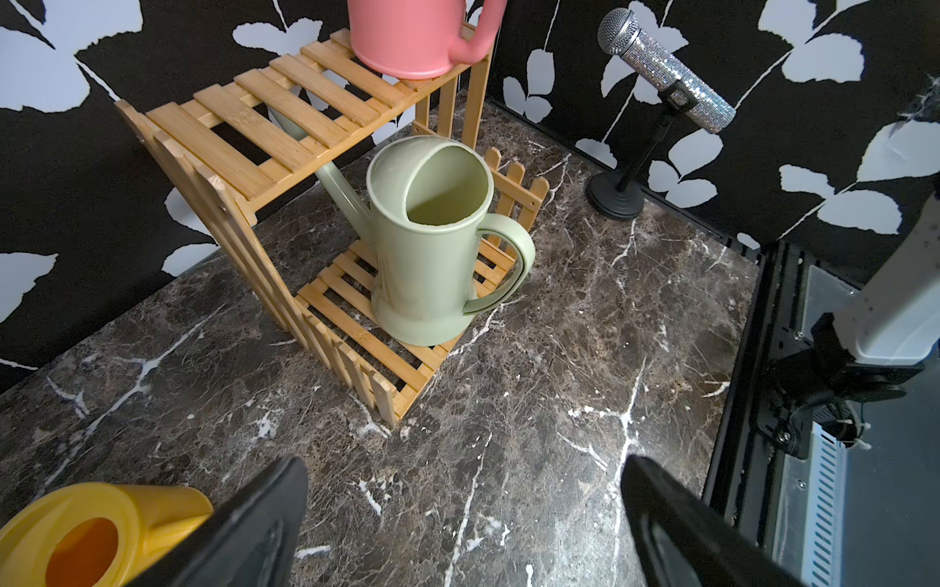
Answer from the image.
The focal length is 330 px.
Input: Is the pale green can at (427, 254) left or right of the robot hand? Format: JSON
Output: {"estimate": "left"}
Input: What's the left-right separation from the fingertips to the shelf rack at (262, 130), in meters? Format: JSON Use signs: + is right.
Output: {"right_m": -0.134}
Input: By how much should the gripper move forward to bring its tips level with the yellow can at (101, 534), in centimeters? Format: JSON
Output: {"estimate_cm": 7.6}
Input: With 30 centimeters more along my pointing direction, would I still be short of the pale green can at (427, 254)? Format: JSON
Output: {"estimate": false}
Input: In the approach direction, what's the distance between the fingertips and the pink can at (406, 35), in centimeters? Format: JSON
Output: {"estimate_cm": 23.7}
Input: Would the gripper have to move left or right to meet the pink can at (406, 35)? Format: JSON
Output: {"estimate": "left"}
